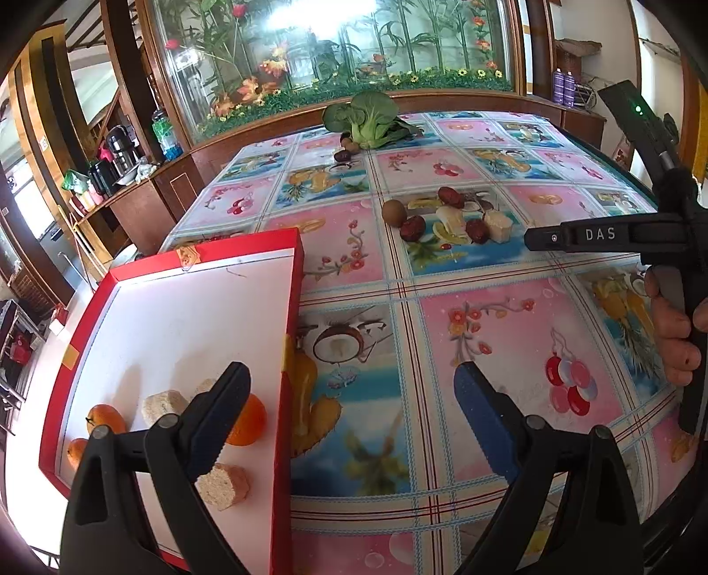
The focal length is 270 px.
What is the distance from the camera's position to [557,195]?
0.798 feet

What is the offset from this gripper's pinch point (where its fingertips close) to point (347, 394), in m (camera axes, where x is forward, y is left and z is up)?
(0.015, 0.002, -0.023)

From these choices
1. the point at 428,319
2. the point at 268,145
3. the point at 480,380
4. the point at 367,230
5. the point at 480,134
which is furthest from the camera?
the point at 268,145

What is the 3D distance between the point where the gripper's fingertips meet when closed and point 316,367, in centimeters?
3.9

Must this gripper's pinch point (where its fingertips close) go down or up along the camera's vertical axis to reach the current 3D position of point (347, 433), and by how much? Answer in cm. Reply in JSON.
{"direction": "down", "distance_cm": 4.0}

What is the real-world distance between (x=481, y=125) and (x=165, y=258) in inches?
22.75

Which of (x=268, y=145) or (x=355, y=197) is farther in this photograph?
(x=268, y=145)

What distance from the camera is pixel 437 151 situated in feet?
1.181

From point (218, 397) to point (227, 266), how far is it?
183mm

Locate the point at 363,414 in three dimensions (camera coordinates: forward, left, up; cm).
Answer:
(13.6, -0.7, -6.6)

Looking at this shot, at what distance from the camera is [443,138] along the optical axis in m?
0.403

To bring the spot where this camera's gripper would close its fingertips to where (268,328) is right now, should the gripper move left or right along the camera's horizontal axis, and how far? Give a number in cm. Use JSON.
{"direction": "left", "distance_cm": 5.7}

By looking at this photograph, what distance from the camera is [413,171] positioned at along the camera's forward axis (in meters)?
0.317

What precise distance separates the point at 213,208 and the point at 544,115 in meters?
1.529

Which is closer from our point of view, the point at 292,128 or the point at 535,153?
the point at 535,153

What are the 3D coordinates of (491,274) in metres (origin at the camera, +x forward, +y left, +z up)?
(0.185, -0.105, 0.013)

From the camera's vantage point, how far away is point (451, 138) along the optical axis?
0.399m

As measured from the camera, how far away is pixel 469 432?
11.7 cm

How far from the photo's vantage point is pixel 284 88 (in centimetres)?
96.8

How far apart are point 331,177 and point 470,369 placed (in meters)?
0.317

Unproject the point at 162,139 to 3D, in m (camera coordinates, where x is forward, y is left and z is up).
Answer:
(0.941, 0.927, 0.747)

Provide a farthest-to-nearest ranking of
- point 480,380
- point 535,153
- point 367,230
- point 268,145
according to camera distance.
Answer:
point 268,145, point 535,153, point 367,230, point 480,380

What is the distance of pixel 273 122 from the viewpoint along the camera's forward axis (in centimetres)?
101.8

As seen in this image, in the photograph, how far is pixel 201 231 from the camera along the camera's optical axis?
0.307 meters

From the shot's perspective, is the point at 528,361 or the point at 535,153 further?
the point at 535,153

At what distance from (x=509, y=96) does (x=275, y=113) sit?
115.0cm

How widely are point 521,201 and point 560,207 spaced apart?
0.052 m
